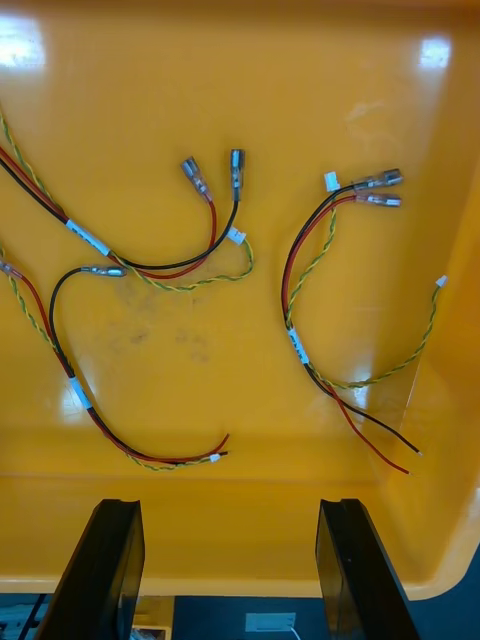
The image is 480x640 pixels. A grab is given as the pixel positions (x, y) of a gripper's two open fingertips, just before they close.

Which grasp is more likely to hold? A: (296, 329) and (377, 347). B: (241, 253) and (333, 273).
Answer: B

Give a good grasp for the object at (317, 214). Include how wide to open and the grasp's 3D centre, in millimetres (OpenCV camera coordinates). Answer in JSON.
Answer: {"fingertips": [[264, 249], [314, 268]], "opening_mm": 28, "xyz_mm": [29, -31, 200]}

